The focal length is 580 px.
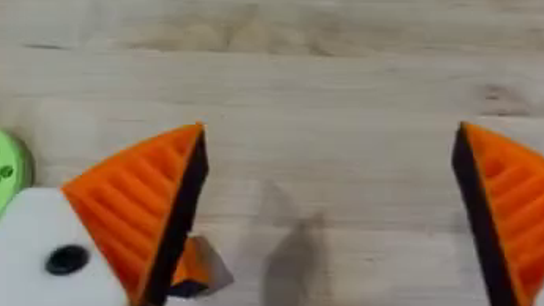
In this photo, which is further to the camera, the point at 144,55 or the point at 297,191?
the point at 144,55

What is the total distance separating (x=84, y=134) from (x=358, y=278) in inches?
9.27

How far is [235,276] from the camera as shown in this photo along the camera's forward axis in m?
0.423

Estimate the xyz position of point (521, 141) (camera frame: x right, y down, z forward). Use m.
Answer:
(0.192, -0.009, 0.432)

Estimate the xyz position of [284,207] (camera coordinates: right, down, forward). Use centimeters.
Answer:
(1.0, 4.0, 43.3)

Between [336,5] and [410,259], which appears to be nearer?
[410,259]

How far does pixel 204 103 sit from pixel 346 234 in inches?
5.91

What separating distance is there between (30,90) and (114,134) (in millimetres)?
80

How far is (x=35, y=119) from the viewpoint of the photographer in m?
0.466

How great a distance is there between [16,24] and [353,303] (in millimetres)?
353

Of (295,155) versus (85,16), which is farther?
(85,16)

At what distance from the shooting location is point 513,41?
454 mm

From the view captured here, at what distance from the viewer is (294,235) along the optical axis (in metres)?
0.427

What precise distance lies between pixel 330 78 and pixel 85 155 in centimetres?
19.8

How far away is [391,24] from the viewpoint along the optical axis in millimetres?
466

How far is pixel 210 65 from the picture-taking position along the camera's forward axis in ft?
1.535

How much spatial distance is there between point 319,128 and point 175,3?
0.163 m

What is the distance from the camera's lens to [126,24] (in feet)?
1.584

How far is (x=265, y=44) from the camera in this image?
0.469 m

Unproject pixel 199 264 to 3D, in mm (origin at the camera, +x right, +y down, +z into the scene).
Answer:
(-50, 77, 413)

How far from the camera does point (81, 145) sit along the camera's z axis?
457mm
